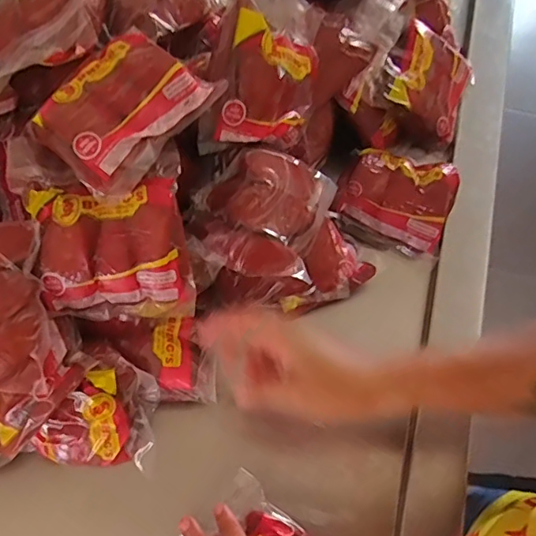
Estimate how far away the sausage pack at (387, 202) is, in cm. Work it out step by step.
Endpoints: (338, 182), (448, 215)
Actual span ≈ 12.7 cm
Apparent span = √((448 - 338)² + (215 - 182)²) = 115 px
Focal length ≈ 510 px
Distance = focal length × actual span / apparent span = 510 × 12.7 / 115 = 56.3 cm
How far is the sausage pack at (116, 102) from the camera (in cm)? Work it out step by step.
Endpoints: (183, 63), (76, 177)
Actual span ≈ 12.4 cm
Apparent span = √((183 - 76)² + (177 - 63)²) = 156 px
Distance = focal length × actual span / apparent span = 510 × 12.4 / 156 = 40.5 cm
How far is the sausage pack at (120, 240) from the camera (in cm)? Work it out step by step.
Endpoints: (38, 255), (188, 255)
Actual span ≈ 12.4 cm
Apparent span = 188 - 38 = 150 px
Distance = focal length × actual span / apparent span = 510 × 12.4 / 150 = 42.2 cm
